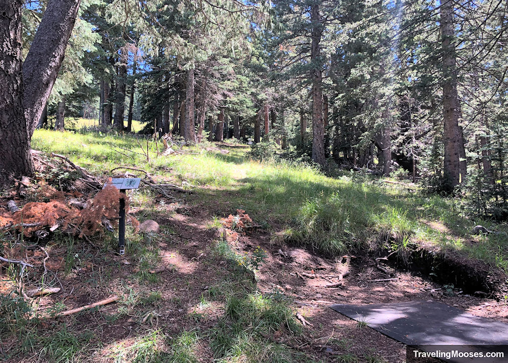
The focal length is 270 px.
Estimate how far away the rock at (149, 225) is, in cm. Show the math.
Opposite edges: (138, 226), (159, 226)
True span ≈ 33.4 cm
Apparent span = 159 - 138 = 21 px
Depth = focal length · true span / apparent span = 270 · 33.4 / 21 = 429.4 cm
